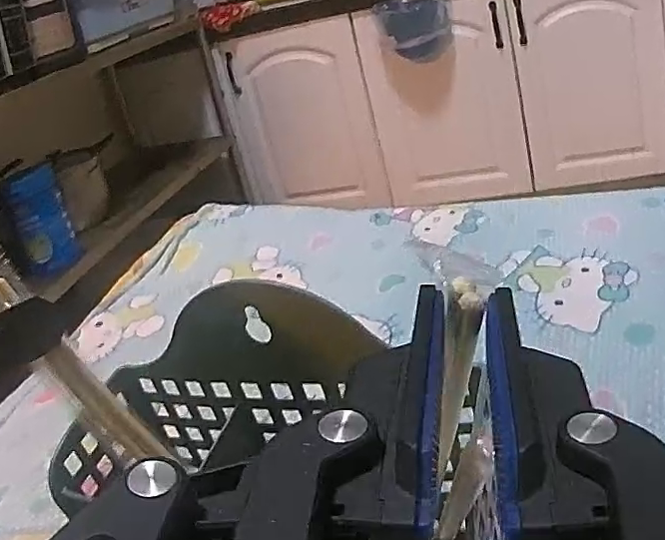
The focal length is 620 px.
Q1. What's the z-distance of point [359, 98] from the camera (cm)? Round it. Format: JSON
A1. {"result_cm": 161}

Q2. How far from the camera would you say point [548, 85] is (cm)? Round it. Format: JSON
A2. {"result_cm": 146}

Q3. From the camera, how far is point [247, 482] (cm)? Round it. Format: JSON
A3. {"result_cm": 8}

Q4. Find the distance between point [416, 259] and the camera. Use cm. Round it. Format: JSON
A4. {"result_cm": 54}

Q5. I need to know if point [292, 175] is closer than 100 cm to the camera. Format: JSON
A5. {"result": false}

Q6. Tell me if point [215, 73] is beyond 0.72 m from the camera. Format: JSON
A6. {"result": true}

